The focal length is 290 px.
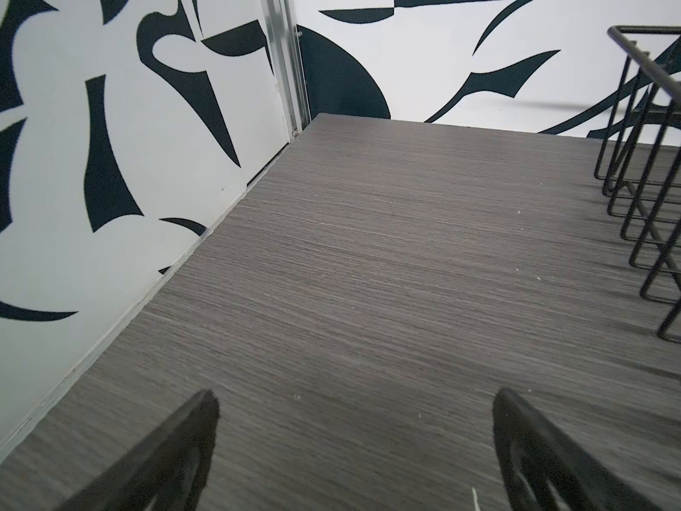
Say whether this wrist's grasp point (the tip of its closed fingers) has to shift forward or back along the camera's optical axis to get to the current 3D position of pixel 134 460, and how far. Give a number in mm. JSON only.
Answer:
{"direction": "back", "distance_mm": 30}

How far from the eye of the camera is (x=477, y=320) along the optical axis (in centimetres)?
18.3

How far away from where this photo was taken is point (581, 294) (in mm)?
191

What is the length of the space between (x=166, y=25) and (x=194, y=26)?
32 millimetres

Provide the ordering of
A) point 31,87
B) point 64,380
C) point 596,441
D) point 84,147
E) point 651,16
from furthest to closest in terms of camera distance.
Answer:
point 651,16 → point 64,380 → point 84,147 → point 31,87 → point 596,441

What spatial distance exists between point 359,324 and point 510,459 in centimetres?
10.9

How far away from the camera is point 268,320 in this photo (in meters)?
0.20

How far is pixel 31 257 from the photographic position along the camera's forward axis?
19.7 centimetres

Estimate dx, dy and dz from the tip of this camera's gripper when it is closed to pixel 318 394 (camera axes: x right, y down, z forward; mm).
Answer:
(-15, 23, 61)

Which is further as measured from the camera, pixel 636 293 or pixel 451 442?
pixel 636 293

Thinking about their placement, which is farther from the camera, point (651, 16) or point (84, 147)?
point (651, 16)

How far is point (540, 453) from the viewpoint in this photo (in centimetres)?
7.2

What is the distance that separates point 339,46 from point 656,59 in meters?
0.35

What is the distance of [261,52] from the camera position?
0.35 meters

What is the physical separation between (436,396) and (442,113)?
0.36 metres

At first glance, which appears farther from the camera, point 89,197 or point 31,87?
point 89,197

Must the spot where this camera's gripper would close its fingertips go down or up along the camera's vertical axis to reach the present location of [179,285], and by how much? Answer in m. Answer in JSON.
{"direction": "up", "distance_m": 0.027}

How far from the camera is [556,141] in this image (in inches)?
13.06

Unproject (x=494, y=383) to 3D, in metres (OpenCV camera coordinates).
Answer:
(0.085, 0.066, 0.156)

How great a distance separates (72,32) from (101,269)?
0.16m

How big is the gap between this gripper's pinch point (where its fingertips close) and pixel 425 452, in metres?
0.07

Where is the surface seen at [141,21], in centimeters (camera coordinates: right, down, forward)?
(-15.9, -17.6, 22.7)

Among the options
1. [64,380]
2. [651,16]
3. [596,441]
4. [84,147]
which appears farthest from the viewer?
[651,16]

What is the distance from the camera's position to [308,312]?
0.20m

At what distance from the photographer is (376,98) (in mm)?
400

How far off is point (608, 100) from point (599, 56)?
0.05m

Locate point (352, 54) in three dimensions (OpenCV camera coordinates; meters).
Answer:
(0.017, -0.254, 0.376)
